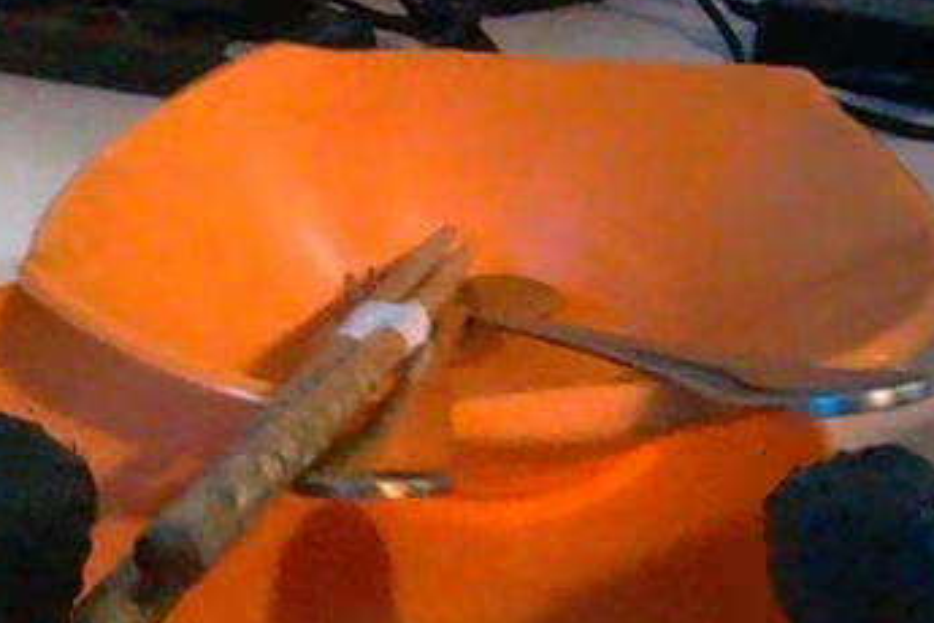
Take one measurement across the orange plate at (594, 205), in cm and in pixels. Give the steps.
Actual span ~ 19.8 cm
Opposite edges: (39, 234), (920, 189)
Apparent span = sqrt((920 - 39)**2 + (234 - 189)**2) = 882 px
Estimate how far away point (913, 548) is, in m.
0.081
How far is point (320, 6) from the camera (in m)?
0.529
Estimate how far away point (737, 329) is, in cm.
25.2
